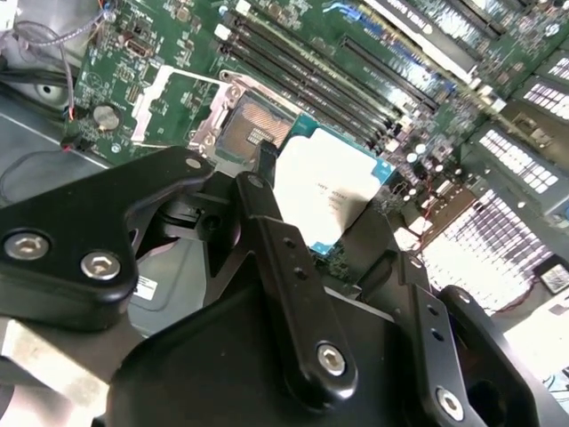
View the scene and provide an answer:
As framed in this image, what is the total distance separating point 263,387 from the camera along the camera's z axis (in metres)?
0.061

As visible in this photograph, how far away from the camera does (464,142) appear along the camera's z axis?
0.288 m

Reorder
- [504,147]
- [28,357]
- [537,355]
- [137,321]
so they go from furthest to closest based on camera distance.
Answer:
[537,355], [504,147], [137,321], [28,357]

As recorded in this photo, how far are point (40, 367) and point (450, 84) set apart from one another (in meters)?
0.289

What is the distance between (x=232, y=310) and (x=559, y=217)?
204mm

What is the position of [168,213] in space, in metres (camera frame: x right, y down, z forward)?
(-0.034, 0.000, 0.103)

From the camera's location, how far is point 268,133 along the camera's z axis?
28.6 cm

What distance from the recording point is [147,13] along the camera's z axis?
24.3cm

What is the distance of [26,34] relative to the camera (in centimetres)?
26.7

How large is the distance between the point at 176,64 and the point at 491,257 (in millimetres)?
356

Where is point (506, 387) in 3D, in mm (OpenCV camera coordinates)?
(56, 44, 87)

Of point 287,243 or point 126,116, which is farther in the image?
point 126,116

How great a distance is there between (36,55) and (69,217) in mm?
283

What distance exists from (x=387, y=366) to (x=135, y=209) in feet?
0.220

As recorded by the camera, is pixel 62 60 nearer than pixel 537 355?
Yes

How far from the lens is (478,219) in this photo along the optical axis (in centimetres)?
34.5

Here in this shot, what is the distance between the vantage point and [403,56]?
0.827 feet

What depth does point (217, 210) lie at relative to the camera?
0.353ft

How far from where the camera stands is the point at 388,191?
0.313 meters

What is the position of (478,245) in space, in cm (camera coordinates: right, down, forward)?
(20.2, 3.6, 36.2)

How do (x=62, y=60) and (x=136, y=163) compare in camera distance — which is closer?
(x=136, y=163)

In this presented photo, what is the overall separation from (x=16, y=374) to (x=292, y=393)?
0.165 ft

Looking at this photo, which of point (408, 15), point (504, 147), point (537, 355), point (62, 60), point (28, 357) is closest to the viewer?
point (28, 357)
